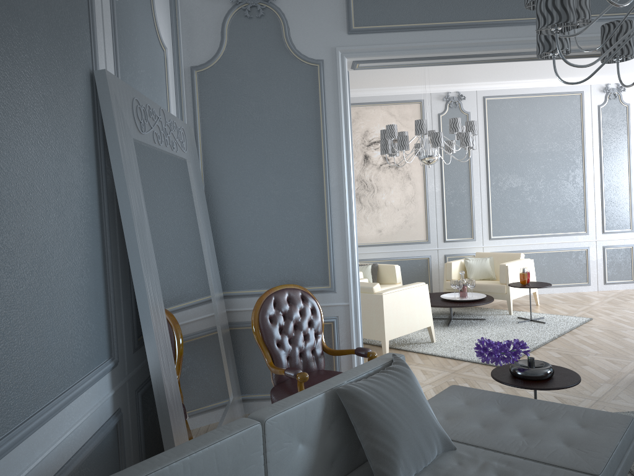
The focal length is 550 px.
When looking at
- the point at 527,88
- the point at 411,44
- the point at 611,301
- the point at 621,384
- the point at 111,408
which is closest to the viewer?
the point at 111,408

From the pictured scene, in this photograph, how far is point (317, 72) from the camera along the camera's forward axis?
3388 millimetres

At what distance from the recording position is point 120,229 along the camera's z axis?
6.93ft

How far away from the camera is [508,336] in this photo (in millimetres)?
5013

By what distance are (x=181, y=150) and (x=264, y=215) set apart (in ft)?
2.37

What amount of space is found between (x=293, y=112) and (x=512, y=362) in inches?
74.8

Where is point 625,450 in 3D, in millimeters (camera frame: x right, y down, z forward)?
(1145, 826, 2041)

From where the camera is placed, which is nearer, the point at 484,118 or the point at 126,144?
the point at 126,144

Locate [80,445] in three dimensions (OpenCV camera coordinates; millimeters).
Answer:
(-718, 657, 1665)

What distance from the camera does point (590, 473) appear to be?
178 cm

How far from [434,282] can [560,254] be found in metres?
1.67

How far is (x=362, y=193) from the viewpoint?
706 cm

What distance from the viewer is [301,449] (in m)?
1.70

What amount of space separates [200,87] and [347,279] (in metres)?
1.50

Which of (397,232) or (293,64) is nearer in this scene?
(293,64)

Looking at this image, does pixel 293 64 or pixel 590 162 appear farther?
pixel 590 162

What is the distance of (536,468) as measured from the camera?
5.98 ft

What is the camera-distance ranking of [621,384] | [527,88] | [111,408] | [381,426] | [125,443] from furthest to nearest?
[527,88] > [621,384] > [125,443] > [111,408] > [381,426]

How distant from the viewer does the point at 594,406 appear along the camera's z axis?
3.29 m

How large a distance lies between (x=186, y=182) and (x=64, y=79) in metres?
1.29

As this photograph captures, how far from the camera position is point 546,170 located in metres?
7.07

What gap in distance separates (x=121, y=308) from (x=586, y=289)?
662 cm

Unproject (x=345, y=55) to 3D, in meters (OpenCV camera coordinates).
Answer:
(0.17, -1.07, 3.40)
